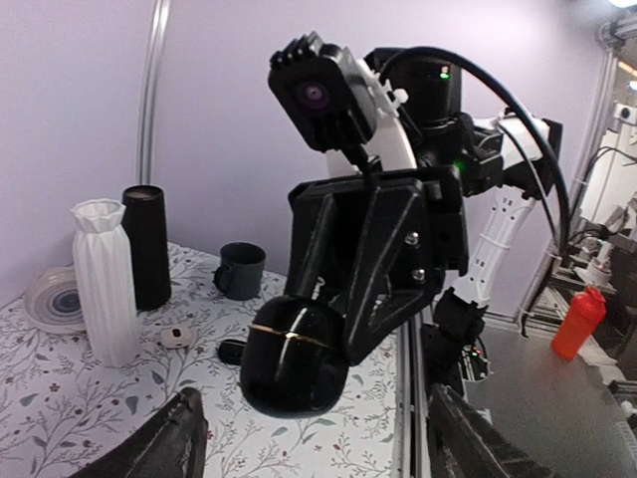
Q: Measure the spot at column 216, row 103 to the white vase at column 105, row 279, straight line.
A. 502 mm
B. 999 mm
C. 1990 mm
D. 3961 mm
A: A
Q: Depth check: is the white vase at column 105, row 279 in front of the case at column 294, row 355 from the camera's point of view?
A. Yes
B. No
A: B
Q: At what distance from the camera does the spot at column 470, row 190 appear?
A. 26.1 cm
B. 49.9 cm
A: A
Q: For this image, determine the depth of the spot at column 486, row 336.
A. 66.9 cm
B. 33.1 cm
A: A
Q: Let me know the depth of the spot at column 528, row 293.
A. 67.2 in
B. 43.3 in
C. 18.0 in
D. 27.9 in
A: D
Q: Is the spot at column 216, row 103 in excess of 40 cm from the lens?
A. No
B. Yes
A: B
